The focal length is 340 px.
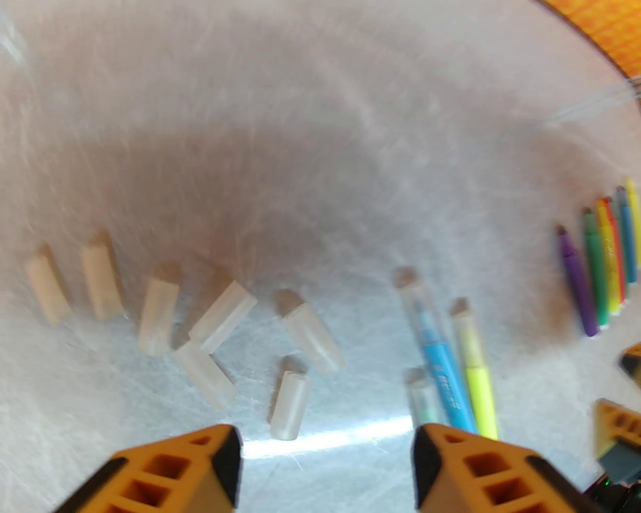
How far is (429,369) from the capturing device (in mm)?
191

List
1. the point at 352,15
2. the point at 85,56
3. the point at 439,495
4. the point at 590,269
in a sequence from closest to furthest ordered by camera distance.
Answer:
the point at 439,495, the point at 85,56, the point at 352,15, the point at 590,269

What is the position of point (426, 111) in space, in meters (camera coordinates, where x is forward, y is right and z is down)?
(0.192, 0.070, -0.102)

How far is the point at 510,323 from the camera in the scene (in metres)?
0.208

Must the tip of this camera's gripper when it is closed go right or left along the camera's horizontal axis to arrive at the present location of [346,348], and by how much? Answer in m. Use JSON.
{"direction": "right", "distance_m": 0.020}

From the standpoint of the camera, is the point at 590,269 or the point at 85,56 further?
the point at 590,269

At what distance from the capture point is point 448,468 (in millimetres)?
63

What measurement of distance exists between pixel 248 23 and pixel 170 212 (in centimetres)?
13.0

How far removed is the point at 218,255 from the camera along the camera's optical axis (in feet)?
0.533

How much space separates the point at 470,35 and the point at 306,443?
0.329 metres

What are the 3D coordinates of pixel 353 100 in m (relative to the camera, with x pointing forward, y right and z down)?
(0.180, 0.021, -0.099)

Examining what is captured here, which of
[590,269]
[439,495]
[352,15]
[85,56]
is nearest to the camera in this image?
[439,495]

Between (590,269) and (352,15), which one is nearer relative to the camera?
(352,15)

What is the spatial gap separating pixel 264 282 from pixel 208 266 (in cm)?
2.9

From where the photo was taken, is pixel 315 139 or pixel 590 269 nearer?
pixel 315 139

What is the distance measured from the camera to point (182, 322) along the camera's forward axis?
15.8 centimetres

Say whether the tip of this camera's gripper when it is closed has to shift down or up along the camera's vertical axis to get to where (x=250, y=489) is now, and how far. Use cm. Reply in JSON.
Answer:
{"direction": "down", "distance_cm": 8.5}

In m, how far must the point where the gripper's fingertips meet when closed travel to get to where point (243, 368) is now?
0.081

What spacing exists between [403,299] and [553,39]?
1.287 feet

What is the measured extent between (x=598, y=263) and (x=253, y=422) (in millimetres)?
320

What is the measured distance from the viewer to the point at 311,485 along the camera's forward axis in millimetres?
173

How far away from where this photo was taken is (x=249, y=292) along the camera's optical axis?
0.166 meters

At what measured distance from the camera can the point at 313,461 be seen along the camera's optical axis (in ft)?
0.570

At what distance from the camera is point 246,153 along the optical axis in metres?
0.165

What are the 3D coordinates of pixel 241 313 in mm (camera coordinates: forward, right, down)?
(159, -37, 21)

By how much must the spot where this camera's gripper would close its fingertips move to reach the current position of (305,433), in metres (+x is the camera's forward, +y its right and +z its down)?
(0.081, -0.002, 0.046)

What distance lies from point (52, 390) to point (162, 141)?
15.7 centimetres
